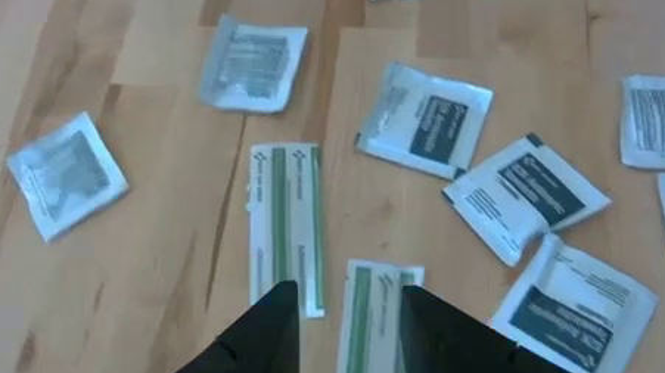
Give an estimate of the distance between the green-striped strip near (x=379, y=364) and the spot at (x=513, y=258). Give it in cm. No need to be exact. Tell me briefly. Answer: Estimated: 8 centimetres.
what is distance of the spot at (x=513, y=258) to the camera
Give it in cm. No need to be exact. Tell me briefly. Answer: I'd say 21 centimetres.
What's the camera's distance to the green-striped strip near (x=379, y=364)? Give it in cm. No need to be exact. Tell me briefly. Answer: Around 20 centimetres.
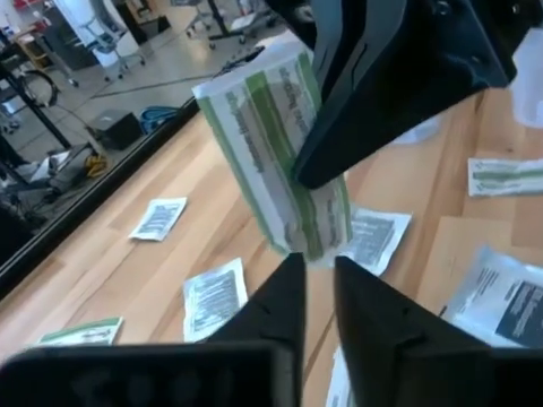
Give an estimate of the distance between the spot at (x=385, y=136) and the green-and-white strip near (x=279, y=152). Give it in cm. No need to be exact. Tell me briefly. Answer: Estimated: 4 centimetres.
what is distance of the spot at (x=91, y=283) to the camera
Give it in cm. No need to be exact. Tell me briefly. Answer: I'd say 35 centimetres.
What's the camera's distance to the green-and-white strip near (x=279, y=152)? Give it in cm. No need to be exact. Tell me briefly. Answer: Around 13 centimetres.
